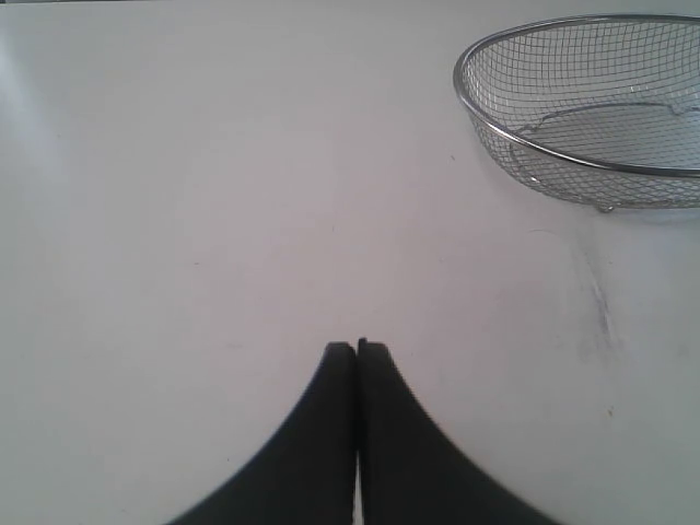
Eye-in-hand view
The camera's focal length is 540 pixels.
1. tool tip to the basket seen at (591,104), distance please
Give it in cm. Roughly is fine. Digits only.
41
